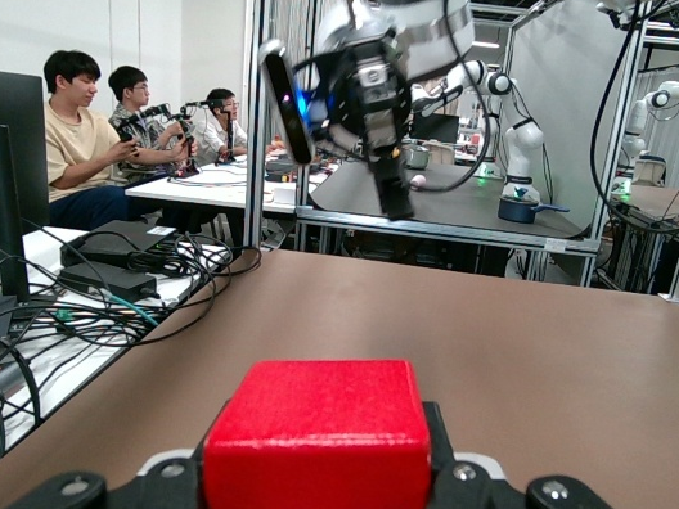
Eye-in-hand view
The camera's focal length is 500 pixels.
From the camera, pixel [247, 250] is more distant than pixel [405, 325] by 43.0 centimetres.
